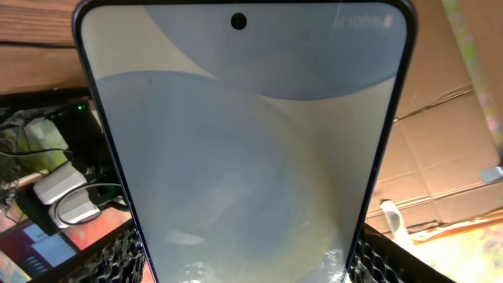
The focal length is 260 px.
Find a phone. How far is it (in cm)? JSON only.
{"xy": [247, 87], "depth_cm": 6.5}
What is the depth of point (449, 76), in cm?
76.6
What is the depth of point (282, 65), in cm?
6.2
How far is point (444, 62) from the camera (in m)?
0.759
